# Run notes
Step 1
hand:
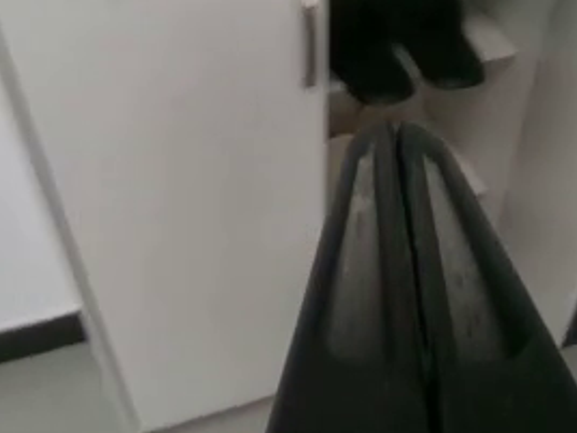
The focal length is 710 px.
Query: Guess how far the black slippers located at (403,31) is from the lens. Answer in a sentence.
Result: From the viewpoint of this photo, the black slippers located at (403,31) is 72.5 centimeters away.
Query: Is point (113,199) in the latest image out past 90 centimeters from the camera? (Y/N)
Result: N
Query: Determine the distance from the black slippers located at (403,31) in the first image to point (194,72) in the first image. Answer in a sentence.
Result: The distance separating the black slippers located at (403,31) in the first image and point (194,72) in the first image is roughly 28.3 centimeters.
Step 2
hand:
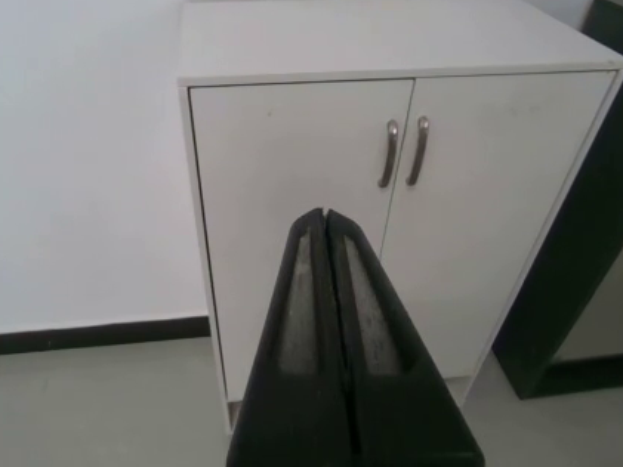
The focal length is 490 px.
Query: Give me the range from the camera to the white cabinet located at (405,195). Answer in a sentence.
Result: From the viewpoint of this photo, the white cabinet located at (405,195) is 62.1 centimeters away.
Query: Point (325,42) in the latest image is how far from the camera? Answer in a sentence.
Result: Measured from the camera, point (325,42) in the latest image is 56.1 centimeters away.
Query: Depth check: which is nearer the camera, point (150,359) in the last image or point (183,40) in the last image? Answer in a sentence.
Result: In the comparison between point (150,359) in the last image and point (183,40) in the last image, the closer to the camera is point (183,40) in the last image.
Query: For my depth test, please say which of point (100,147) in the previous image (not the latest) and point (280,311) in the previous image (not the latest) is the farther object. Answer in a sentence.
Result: Measured from the camera, the farther of point (100,147) in the previous image (not the latest) and point (280,311) in the previous image (not the latest) is point (280,311) in the previous image (not the latest).
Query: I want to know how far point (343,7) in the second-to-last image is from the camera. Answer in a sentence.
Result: Point (343,7) in the second-to-last image has a depth from the camera of 73.1 centimeters.
